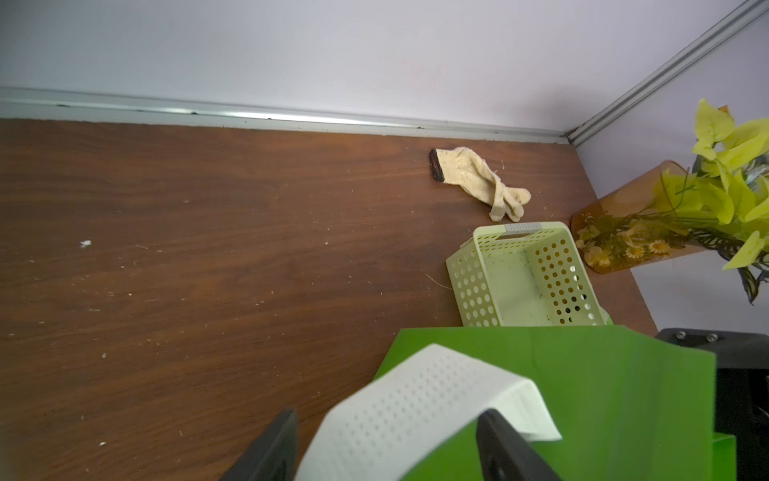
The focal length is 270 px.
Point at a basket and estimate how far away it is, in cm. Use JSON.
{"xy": [470, 283], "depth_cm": 38.5}
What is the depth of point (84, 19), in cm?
25.8
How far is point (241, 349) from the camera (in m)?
0.294
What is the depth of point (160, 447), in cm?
24.6
